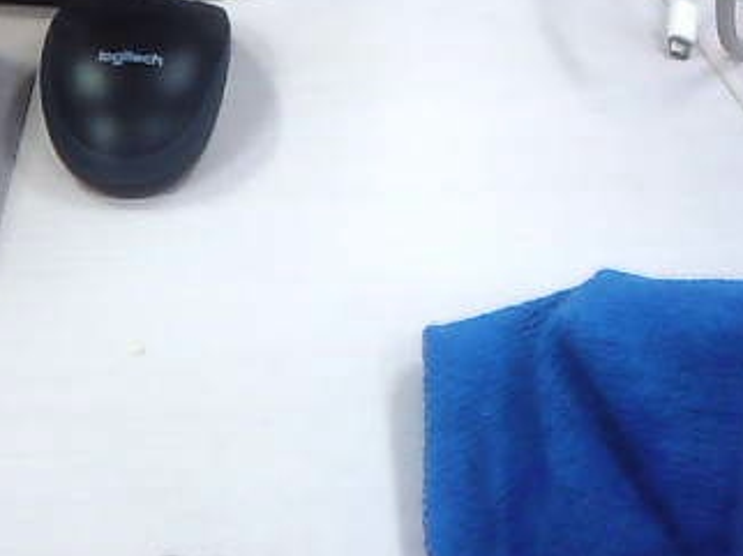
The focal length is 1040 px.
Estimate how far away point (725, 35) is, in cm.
40.6
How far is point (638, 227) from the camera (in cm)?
33.5
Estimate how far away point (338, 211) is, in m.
0.330
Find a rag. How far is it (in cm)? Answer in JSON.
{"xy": [716, 490], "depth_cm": 22.2}
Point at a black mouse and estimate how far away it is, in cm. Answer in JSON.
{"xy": [137, 86], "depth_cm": 32.2}
